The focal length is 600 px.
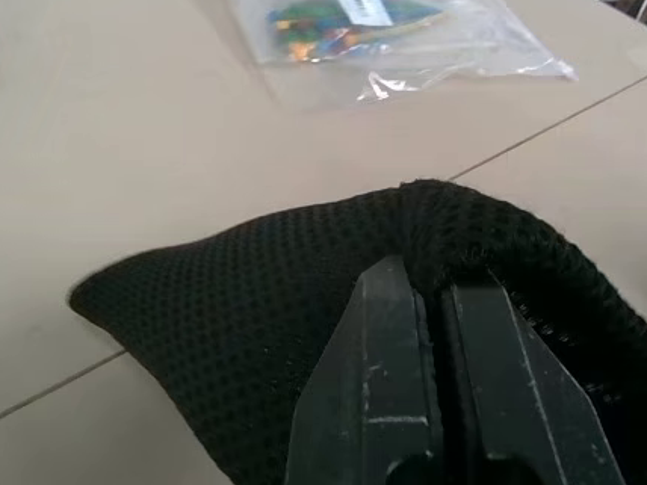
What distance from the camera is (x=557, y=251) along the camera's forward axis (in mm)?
88

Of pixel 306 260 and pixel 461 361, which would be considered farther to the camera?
pixel 306 260

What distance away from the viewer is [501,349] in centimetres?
6.6

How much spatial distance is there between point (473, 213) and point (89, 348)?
145 millimetres

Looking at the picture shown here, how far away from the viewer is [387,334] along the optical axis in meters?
0.07

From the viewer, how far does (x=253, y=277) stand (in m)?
0.12

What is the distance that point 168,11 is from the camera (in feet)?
1.13

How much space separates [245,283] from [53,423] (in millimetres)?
90

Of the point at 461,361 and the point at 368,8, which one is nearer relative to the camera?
the point at 461,361

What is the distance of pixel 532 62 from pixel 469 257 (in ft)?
1.21

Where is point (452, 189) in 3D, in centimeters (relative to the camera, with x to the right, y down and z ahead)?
(2.1, -0.9, 9.8)

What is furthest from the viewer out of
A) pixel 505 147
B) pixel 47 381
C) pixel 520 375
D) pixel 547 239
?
pixel 505 147

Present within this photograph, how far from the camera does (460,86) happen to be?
13.97 inches

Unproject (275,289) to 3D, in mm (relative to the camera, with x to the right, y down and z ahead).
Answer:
(-9, 9, 117)

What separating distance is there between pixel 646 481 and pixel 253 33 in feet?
1.01

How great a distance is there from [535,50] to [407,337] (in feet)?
1.32

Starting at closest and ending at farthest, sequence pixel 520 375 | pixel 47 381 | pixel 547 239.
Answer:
pixel 520 375 → pixel 547 239 → pixel 47 381

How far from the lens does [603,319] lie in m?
0.09

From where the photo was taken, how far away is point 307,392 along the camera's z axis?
2.61 inches

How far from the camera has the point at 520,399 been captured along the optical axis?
0.06m

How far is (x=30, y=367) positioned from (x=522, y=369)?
0.16 metres

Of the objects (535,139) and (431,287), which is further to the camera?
(535,139)

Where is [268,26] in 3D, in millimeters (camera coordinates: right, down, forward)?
(-32, -126, 346)
